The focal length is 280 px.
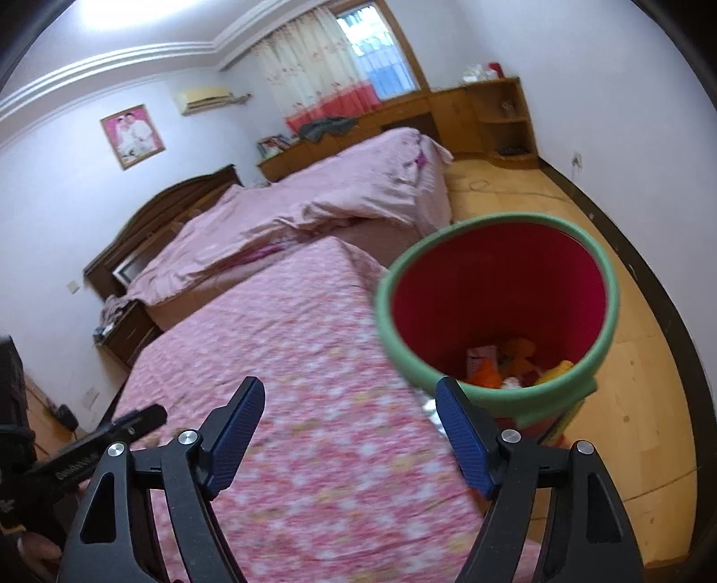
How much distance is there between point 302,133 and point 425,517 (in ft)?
11.890

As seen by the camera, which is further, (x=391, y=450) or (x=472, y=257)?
(x=472, y=257)

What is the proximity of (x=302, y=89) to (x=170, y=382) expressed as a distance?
3.635 meters

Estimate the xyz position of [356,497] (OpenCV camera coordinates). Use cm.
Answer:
(0.2, 12.7, 15.4)

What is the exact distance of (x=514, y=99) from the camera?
59.60 inches

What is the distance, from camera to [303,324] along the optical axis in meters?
0.335

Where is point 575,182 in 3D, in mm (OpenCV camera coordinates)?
(1301, -726, 1099)

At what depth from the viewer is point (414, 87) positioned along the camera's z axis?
8.123 ft

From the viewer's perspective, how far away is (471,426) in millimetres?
77

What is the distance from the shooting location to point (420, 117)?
2369mm

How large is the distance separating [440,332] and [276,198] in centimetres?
151.4

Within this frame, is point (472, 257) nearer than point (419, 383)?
No

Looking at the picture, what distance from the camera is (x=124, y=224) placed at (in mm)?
1651

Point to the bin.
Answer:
(605, 332)

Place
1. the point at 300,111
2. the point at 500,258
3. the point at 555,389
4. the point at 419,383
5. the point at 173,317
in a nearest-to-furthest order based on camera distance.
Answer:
the point at 555,389 < the point at 419,383 < the point at 500,258 < the point at 173,317 < the point at 300,111

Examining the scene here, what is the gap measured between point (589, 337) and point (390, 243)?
62.2cm

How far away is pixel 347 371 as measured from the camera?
25.1cm

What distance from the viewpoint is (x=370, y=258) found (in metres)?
0.600
